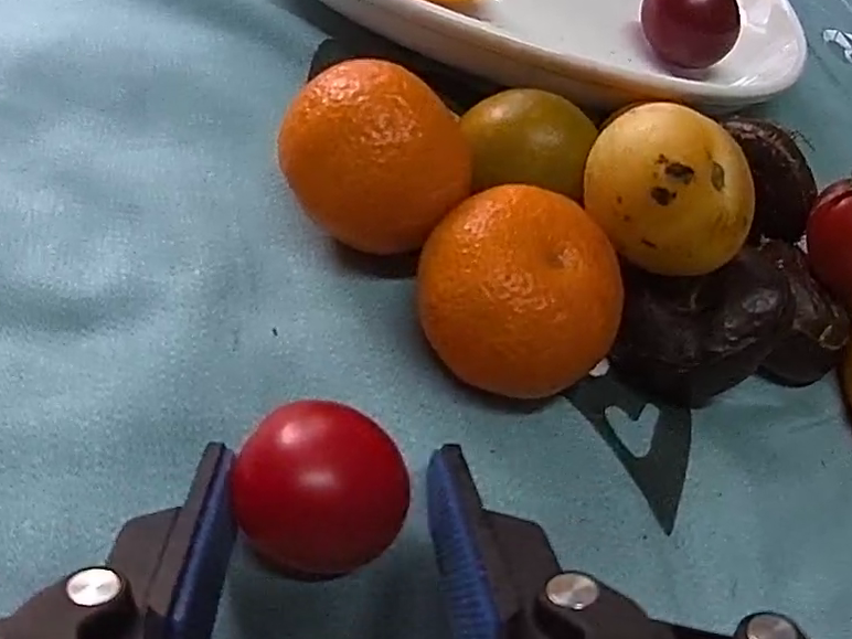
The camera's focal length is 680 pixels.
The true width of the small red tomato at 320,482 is 0.03 m.
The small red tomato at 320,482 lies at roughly 0.10 m from the camera.
